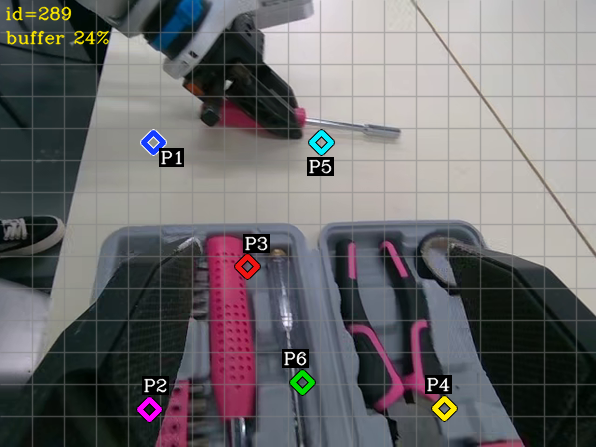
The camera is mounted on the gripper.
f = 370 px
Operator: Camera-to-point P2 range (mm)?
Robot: 68
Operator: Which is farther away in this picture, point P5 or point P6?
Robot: point P5
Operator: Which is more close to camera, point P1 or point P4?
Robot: point P4
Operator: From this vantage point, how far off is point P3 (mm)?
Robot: 223
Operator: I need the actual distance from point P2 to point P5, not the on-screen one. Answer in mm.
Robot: 264
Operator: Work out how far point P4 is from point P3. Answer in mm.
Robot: 133
